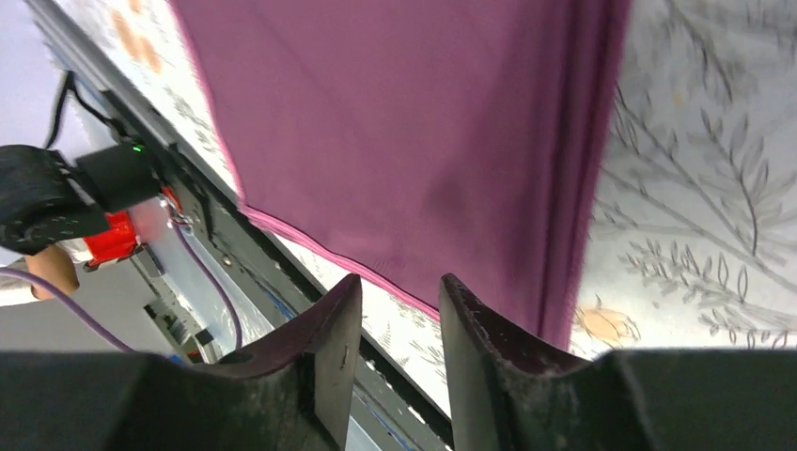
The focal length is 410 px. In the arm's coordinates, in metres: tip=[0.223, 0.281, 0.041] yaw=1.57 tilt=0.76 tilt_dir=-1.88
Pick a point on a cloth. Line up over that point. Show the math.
Cloth: pixel (411, 113)
Spot straight below the gripper: (456, 236)
Offset right in the picture ≈ -0.025 m
Offset up in the picture ≈ 0.046 m
Picture right, in the arm's axes = (cos(yaw), sin(yaw)) = (cos(1.57), sin(1.57)) = (0.001, 1.000)
Picture up, in the arm's axes = (-sin(yaw), cos(yaw)) = (-1.000, 0.001)
Move = offset right · picture right + offset up · picture up = -0.025 · (0.001, 1.000) + 0.046 · (-1.000, 0.001) = (-0.046, -0.025) m
Goal = tip + move = (0.223, 0.281) + (-0.046, -0.025) = (0.177, 0.256) m
Distance to move = √((-0.046)² + (-0.025)²) = 0.052 m
Already lined up (within 0.02 m)? 0.052 ≥ 0.02, so no
